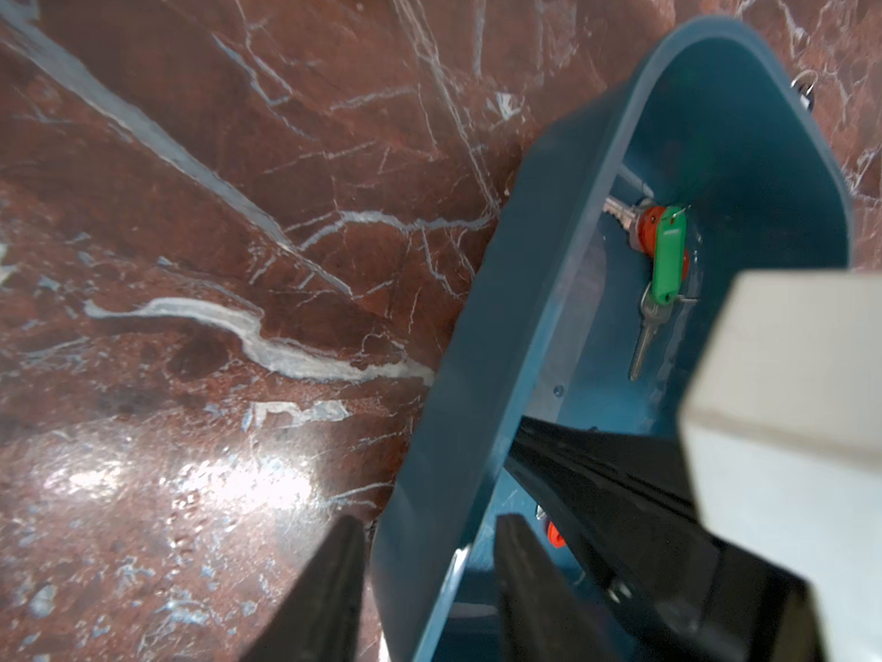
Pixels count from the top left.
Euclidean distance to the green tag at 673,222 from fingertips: 19 cm
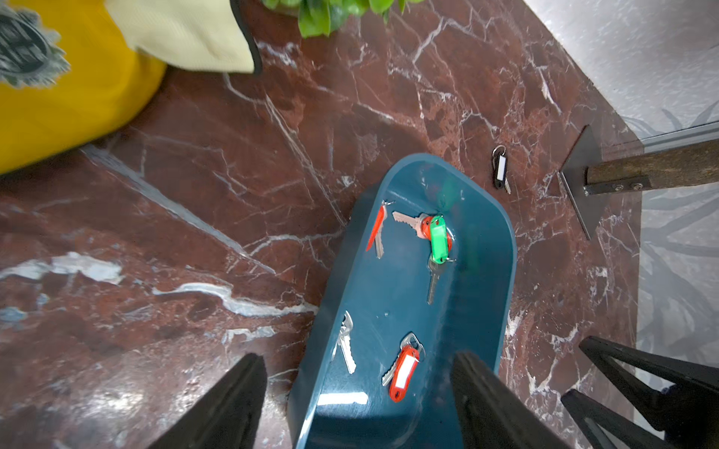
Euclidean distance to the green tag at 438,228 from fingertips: 20 cm
